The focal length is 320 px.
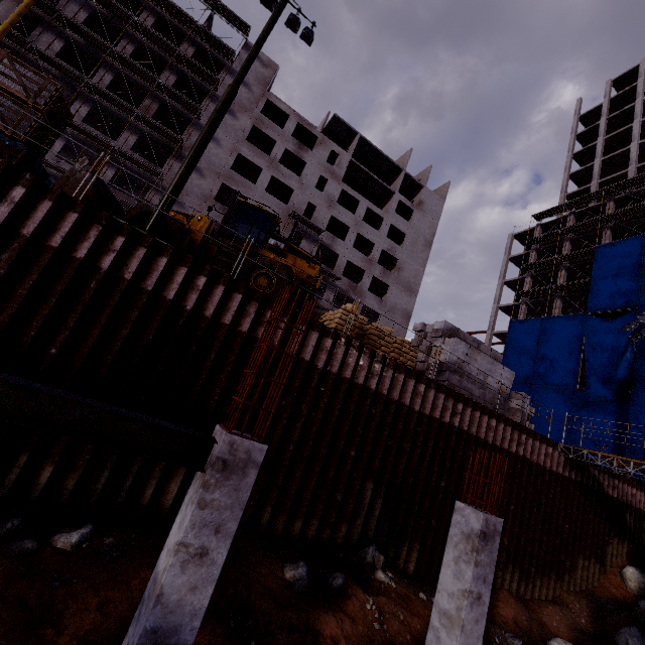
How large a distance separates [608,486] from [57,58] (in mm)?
47494

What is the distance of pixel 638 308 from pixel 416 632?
35.2 metres

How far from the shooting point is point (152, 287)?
7777mm

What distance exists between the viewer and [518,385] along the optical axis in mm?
35281

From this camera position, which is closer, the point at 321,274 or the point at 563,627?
the point at 563,627

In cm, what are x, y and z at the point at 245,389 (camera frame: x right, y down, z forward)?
(-104, 91, 437)

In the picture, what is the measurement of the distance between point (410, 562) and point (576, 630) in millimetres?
7834

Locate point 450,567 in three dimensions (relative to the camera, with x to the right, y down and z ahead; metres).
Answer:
(2.37, 4.52, 5.94)

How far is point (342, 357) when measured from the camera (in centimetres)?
996

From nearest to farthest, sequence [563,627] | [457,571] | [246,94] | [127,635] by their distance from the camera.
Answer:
[127,635], [457,571], [563,627], [246,94]

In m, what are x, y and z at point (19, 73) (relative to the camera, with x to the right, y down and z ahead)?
(-7.26, -5.98, 7.73)

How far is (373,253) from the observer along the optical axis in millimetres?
40844

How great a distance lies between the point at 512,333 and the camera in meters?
38.7

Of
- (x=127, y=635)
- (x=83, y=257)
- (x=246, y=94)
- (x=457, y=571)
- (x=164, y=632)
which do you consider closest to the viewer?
(x=164, y=632)

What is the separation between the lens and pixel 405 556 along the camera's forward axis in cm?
1048

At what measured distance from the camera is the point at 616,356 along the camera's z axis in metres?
28.7

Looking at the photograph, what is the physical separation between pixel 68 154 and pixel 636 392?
182 ft

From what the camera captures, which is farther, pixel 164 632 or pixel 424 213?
pixel 424 213

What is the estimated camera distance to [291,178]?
36.6 metres

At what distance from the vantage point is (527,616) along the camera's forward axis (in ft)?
37.2

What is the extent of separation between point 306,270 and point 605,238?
40.2m

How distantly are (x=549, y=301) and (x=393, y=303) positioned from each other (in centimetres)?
1865

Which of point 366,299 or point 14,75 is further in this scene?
point 366,299
